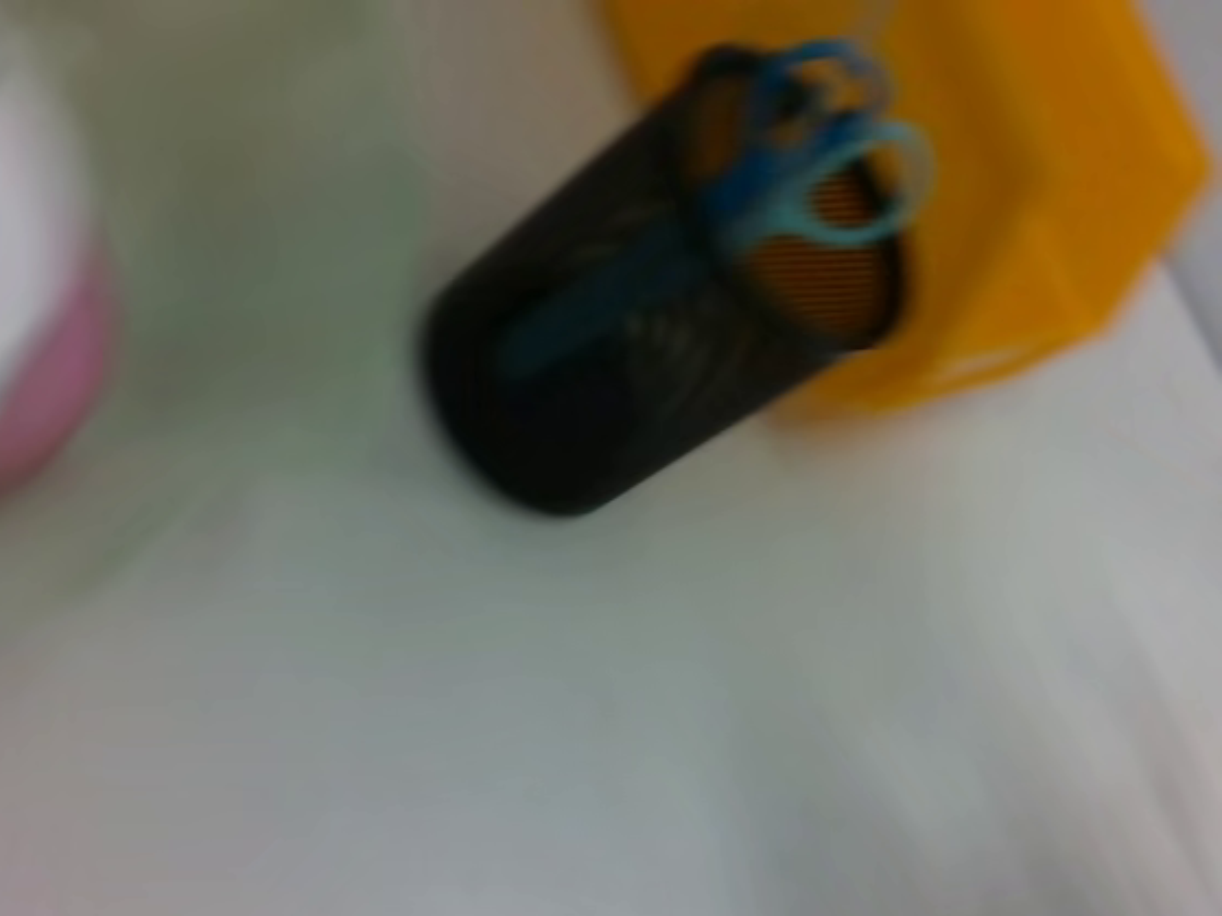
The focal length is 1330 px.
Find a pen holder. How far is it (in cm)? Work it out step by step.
Position in the image: (606, 339)
Endpoints: (562, 191), (737, 420)
Span in pixels = sqrt((737 - 562)**2 + (420 - 191)**2) = 288 px
True span ~ 7.4 cm
Depth = focal length * true span / span in pixels = 1330 * 7.4 / 288 = 34.2 cm
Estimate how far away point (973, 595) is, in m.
0.496
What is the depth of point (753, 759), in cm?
39.0
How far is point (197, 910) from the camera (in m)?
0.270
